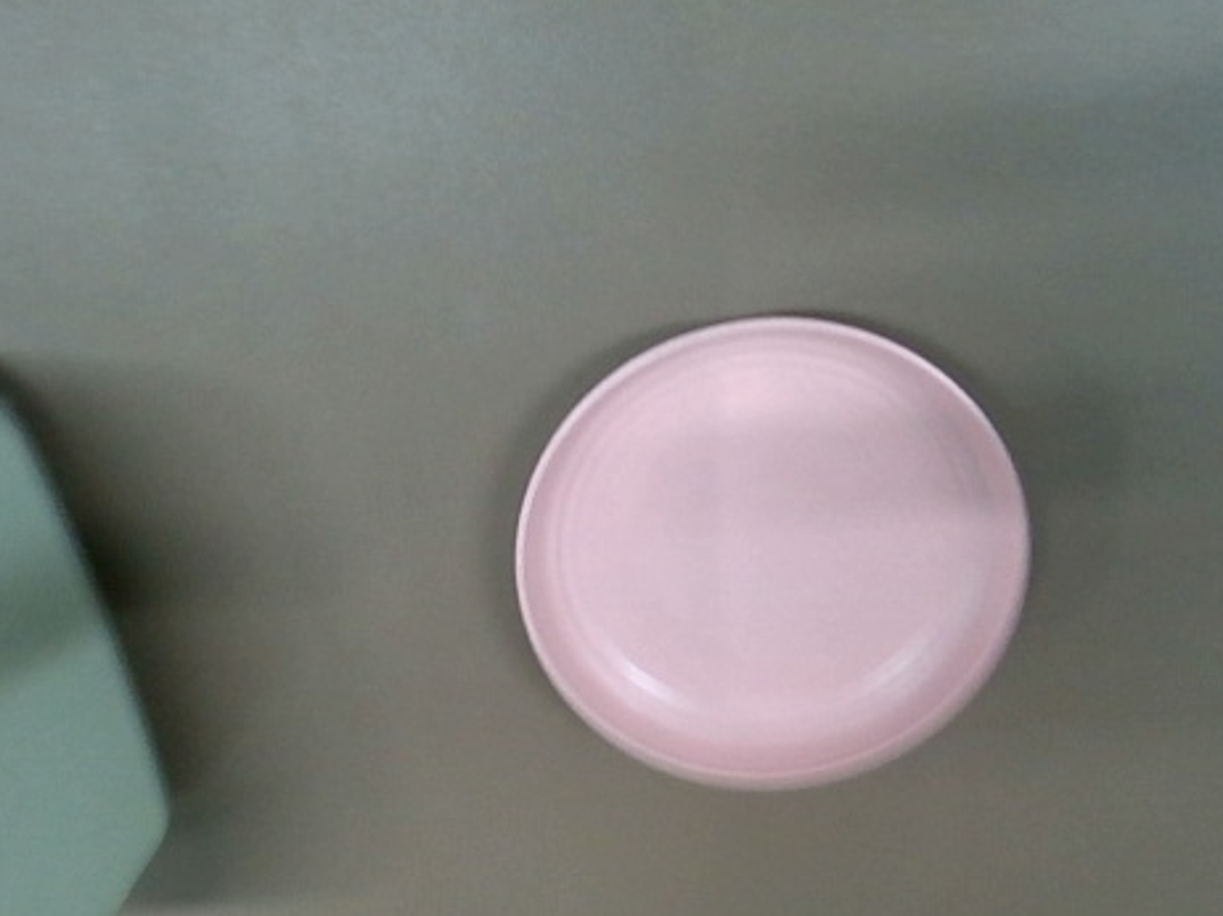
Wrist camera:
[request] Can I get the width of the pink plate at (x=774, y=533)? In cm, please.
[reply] 20.2 cm
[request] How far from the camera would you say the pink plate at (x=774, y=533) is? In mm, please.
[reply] 415 mm
